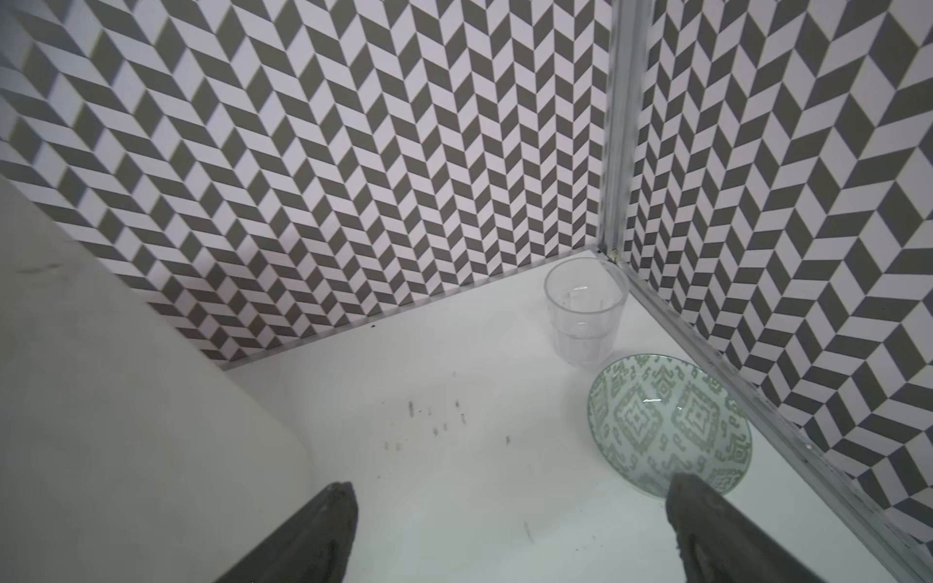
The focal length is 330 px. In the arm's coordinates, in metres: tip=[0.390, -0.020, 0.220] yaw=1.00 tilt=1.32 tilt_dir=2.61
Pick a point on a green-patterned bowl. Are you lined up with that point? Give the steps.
Green-patterned bowl: at (667, 423)
Where the gripper would land if lowered straight down: below the picture
Offset right in the picture: about 0.137 m
Offset up in the picture: about 0.119 m
Picture right, in the arm's axes = (cos(yaw), sin(yaw)) = (cos(1.00), sin(1.00)) = (0.540, 0.841)
Picture up, in the arm's axes = (-sin(yaw), cos(yaw)) = (-0.841, 0.540)
Move = offset right * picture right + offset up * picture up = 0.137 * (0.540, 0.841) + 0.119 * (-0.841, 0.540) = (-0.026, 0.179) m
New position = tip + move = (0.390, -0.020) + (-0.026, 0.179) = (0.364, 0.159) m
Length of the move = sqrt((-0.026)^2 + 0.179^2) = 0.181 m
Lined up (within 0.02 m)? 0.181 >= 0.02, so no
